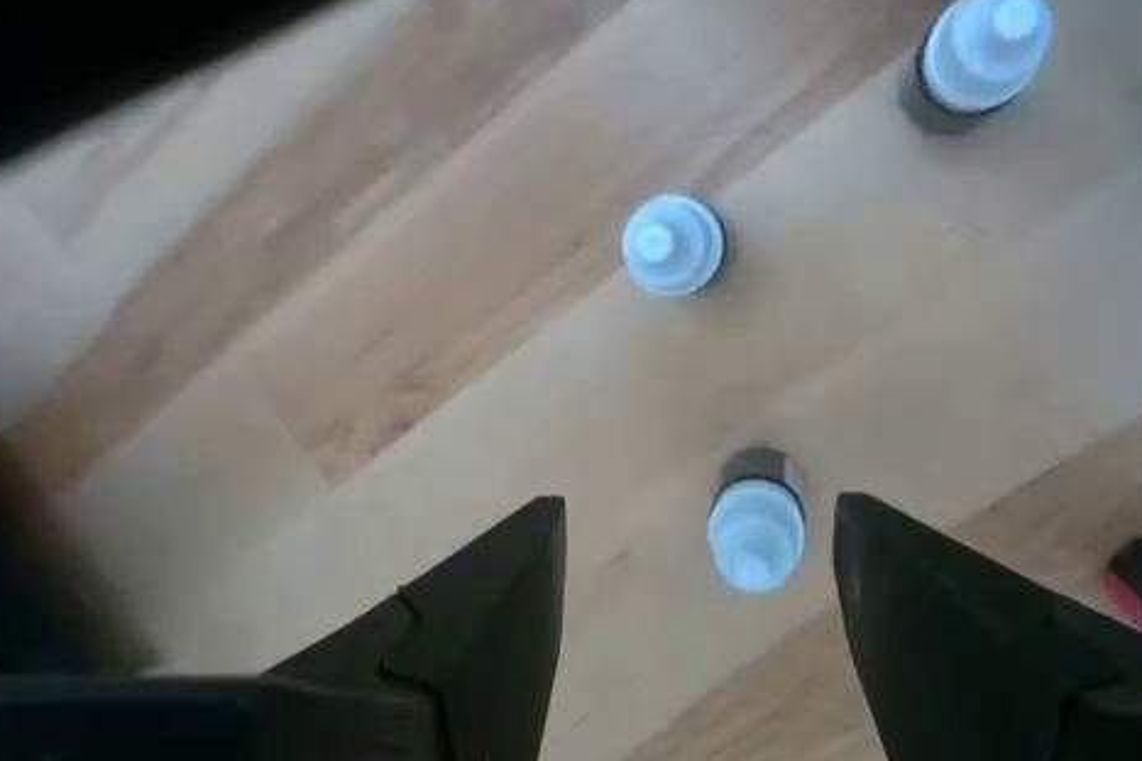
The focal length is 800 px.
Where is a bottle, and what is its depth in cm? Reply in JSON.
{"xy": [989, 37], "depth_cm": 12.6}
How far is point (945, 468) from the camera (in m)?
0.171
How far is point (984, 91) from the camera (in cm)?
13.5
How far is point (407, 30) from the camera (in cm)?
18.1
